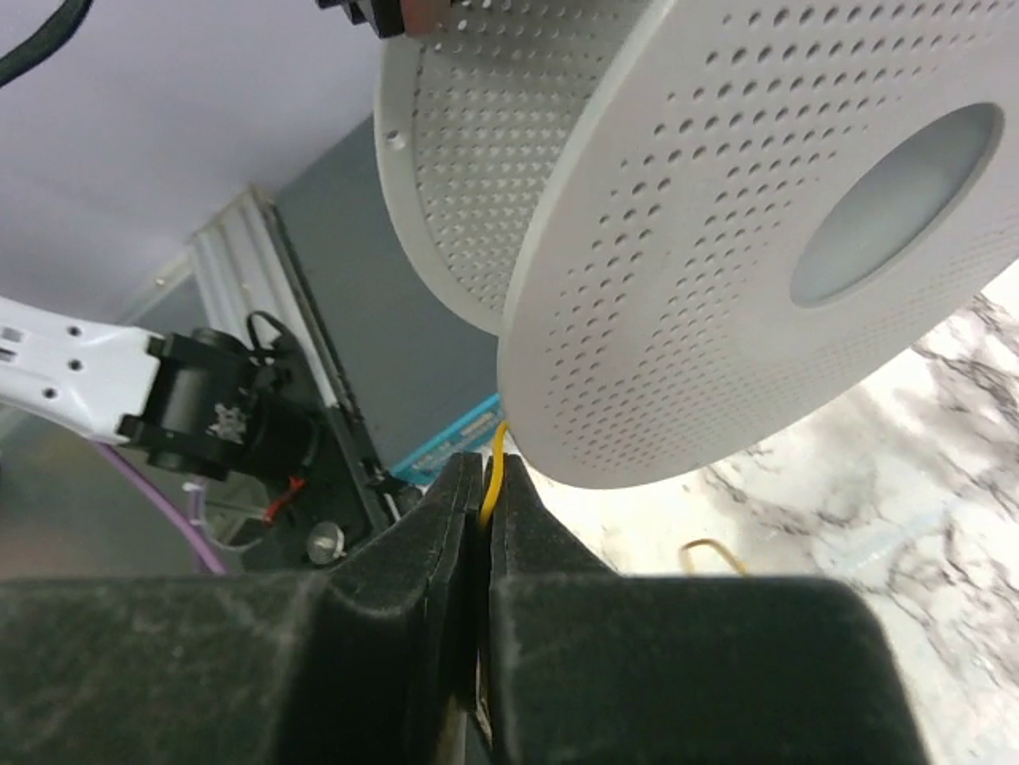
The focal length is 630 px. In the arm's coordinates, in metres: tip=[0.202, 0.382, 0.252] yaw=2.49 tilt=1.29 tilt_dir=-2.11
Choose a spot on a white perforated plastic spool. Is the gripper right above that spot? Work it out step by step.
White perforated plastic spool: at (659, 346)
Going straight down, the gripper lands at: (668, 570)
Offset right in the image ≈ 0.045 m
Offset up in the image ≈ 0.017 m
Image right, in the arm's axes = (cos(yaw), sin(yaw)) = (cos(2.49), sin(2.49)) = (-0.795, 0.606)
Image up, in the arm's axes = (-sin(yaw), cos(yaw)) = (-0.606, -0.795)
Move = offset right × image right + offset up × image up = 0.045 × (-0.795, 0.606) + 0.017 × (-0.606, -0.795) = (-0.046, 0.014) m
Goal = tip + move = (0.202, 0.382) + (-0.046, 0.014) = (0.156, 0.396) m
Length of the move = √((-0.046)² + 0.014²) = 0.048 m
Lined up (within 0.02 m)? 0.048 ≥ 0.02, so no
